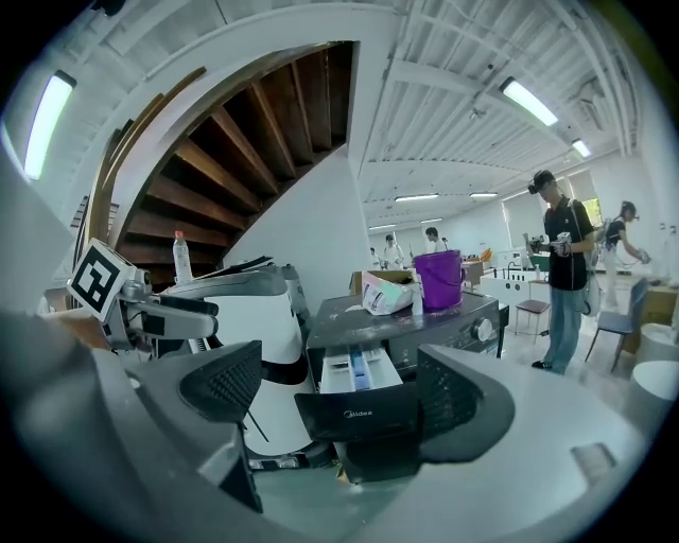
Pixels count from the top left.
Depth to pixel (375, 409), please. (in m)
Roughly 0.21 m

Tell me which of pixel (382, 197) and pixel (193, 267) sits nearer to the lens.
Pixel (193, 267)

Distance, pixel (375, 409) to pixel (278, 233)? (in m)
Roughly 1.78 m

